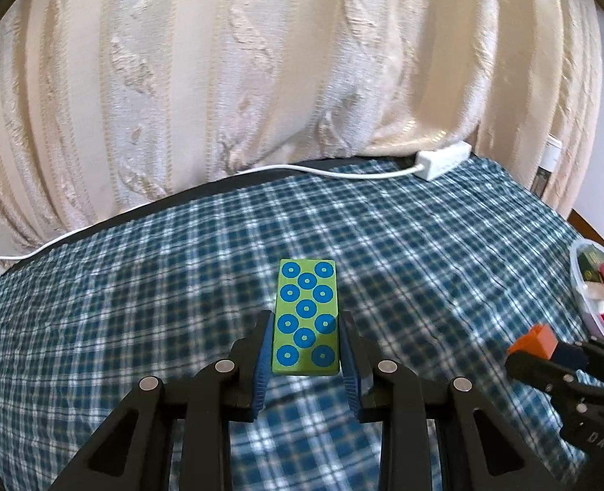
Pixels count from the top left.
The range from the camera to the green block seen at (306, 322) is 11.4 cm.
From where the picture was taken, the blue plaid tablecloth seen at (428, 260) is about 24.9 cm away.
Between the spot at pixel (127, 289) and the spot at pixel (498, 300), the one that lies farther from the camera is the spot at pixel (127, 289).
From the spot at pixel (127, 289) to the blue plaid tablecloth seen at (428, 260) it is 33.5 cm.
